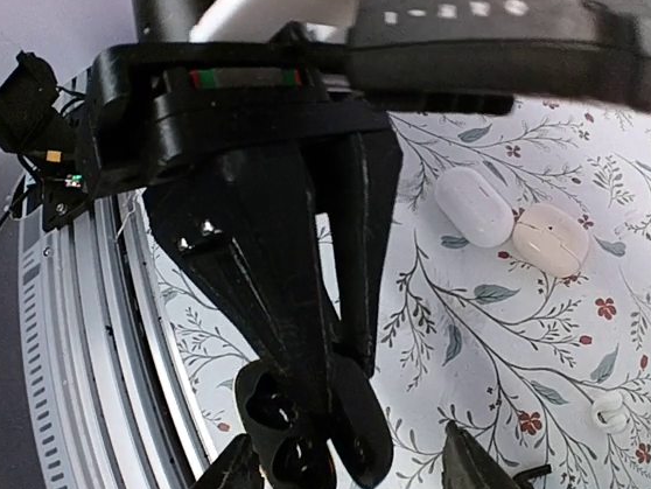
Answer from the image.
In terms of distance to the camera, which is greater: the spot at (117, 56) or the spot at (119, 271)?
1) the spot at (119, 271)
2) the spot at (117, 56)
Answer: 1)
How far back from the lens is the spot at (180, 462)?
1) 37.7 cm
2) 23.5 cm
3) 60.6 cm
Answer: 2)
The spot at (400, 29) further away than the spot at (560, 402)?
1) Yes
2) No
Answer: 2)
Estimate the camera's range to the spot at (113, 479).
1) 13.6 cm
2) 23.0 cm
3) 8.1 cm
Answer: 2)
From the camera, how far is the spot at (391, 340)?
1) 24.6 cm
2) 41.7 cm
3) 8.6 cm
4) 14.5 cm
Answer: 1)
